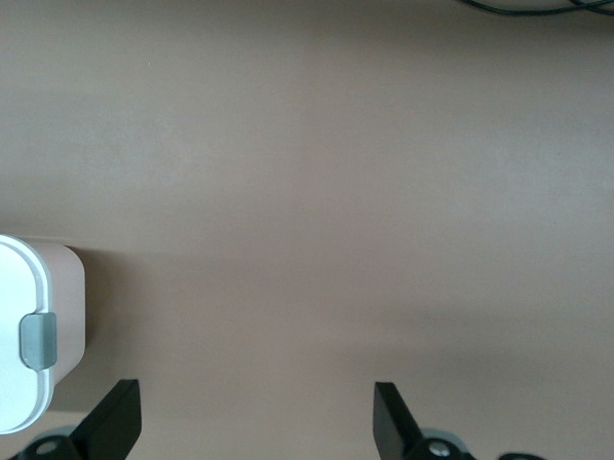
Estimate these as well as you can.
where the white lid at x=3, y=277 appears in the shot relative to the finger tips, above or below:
above
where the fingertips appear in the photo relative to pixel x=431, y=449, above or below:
above
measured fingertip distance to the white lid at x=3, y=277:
41.8 cm
